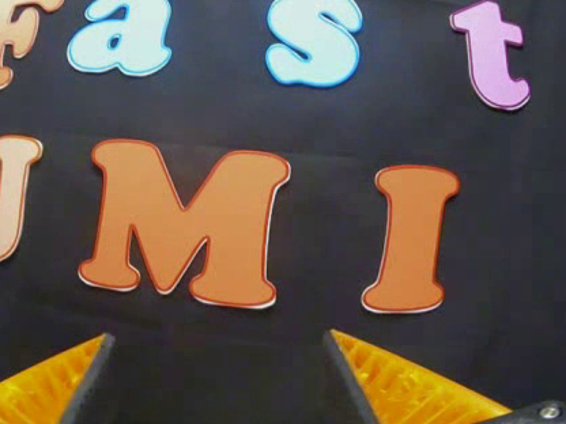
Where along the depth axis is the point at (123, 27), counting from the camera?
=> Somewhere near 36 in.
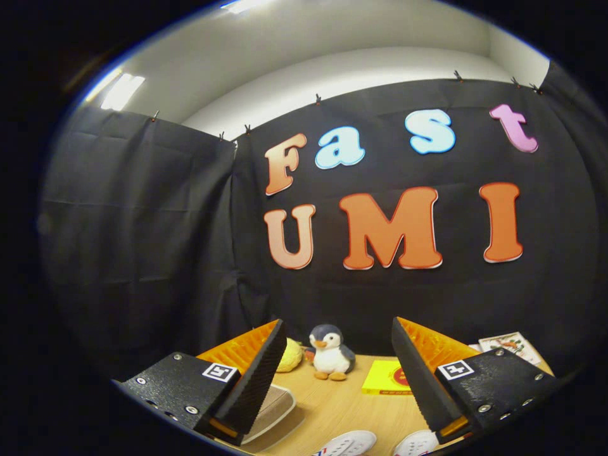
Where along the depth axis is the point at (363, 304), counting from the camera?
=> Somewhere near 32 in.
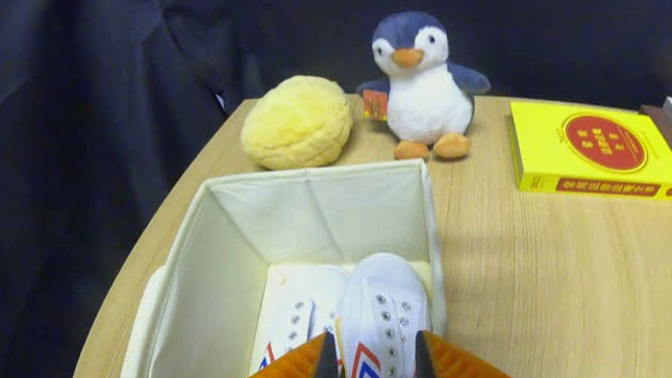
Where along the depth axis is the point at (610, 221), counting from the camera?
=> Somewhere near 14 in.
